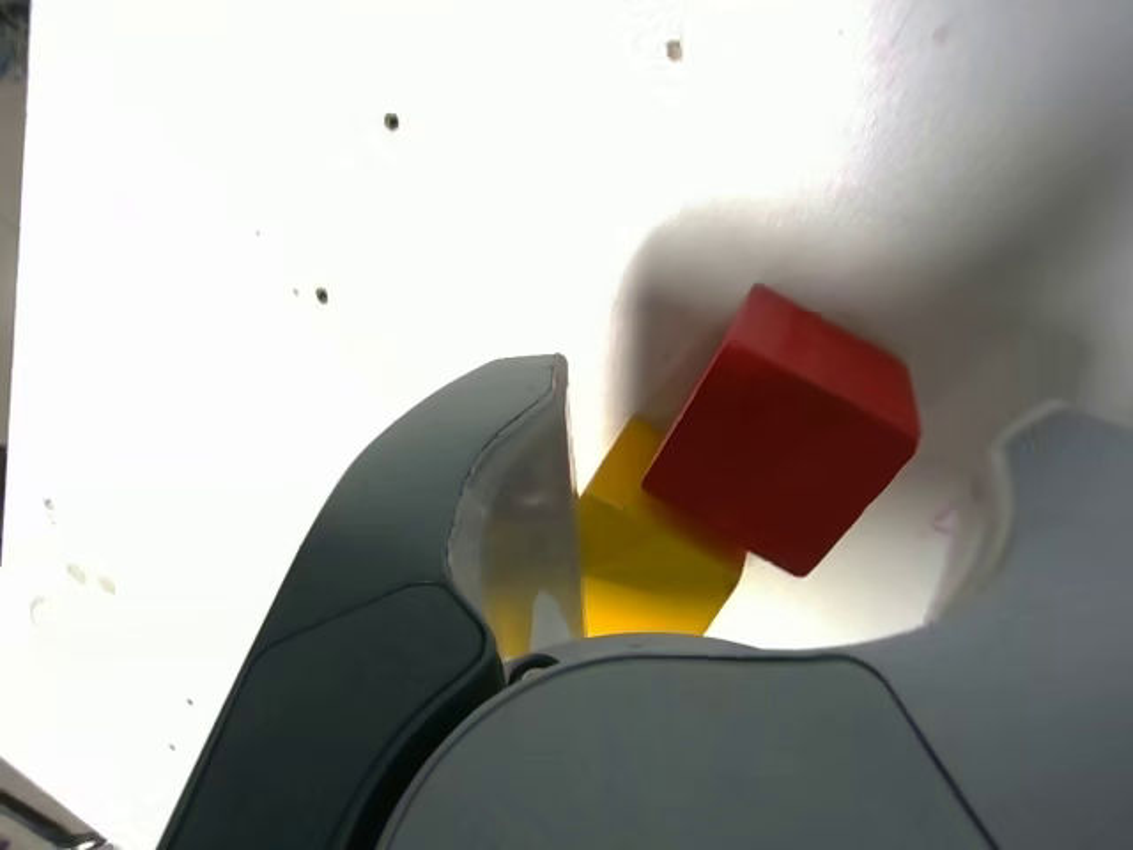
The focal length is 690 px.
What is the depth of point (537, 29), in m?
0.155
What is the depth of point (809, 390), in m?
0.125
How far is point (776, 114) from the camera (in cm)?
14.5
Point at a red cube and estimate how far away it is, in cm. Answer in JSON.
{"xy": [797, 425], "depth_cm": 12.8}
